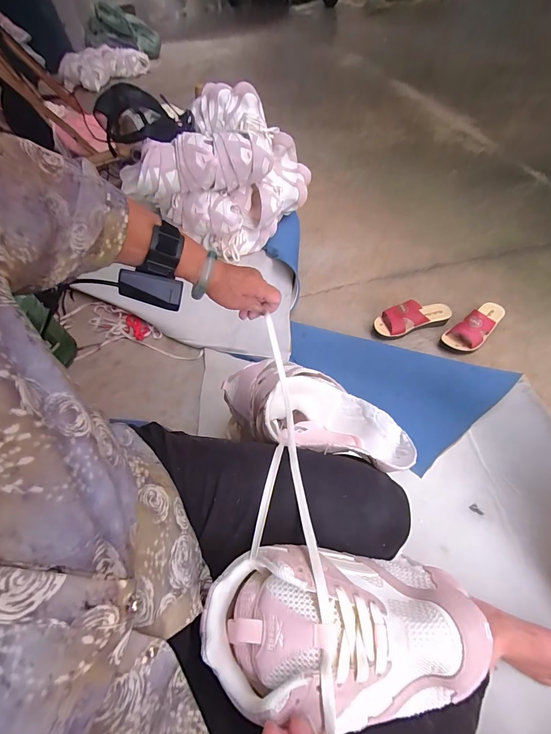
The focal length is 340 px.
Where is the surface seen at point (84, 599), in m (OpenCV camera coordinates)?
(-0.095, 0.115, 0.168)

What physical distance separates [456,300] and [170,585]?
1050mm

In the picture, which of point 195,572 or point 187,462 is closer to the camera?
point 195,572

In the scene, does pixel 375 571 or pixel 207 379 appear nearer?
pixel 375 571

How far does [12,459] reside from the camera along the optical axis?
17.1 cm

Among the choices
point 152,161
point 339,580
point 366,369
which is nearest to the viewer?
point 339,580

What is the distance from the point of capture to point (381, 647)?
0.874ft

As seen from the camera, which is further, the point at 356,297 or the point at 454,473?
the point at 356,297

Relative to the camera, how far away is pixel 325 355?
34.86 inches

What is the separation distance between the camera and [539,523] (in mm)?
643

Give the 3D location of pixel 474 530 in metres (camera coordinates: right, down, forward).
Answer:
(0.394, 0.322, 0.671)

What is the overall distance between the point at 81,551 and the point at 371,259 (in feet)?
3.71

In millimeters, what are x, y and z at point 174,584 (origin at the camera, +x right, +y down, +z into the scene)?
(-82, 177, 277)

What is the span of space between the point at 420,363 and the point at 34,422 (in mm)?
793

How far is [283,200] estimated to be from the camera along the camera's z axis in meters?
1.11

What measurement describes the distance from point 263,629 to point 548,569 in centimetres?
62.5

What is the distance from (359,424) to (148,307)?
759 mm

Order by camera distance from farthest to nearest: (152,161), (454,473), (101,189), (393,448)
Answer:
(152,161) → (454,473) → (393,448) → (101,189)

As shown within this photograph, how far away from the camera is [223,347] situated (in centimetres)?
96.3

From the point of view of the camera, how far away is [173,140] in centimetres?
92.8

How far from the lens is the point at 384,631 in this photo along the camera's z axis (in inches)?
10.70

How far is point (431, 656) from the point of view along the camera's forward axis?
0.860ft

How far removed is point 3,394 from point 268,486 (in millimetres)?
252
